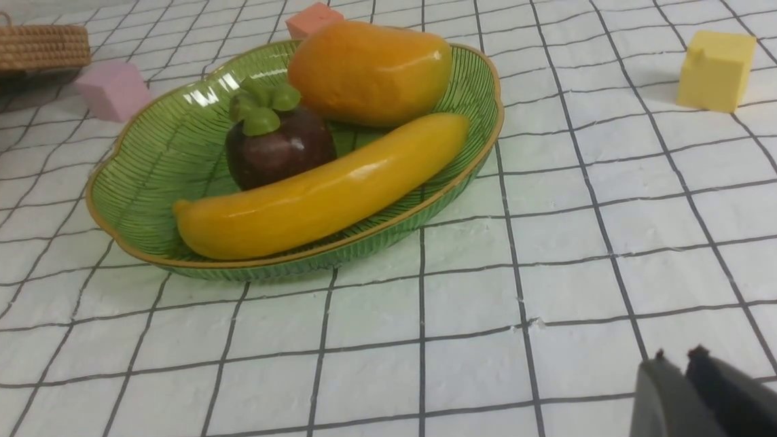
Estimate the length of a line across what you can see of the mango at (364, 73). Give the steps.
Real size ≈ 10.7 cm
Opposite edges: (290, 61), (446, 87)
Apparent size = √((446 − 290)² + (87 − 61)²) = 158 px
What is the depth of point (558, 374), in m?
0.26
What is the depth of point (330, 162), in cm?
33.9
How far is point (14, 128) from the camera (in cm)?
51.9
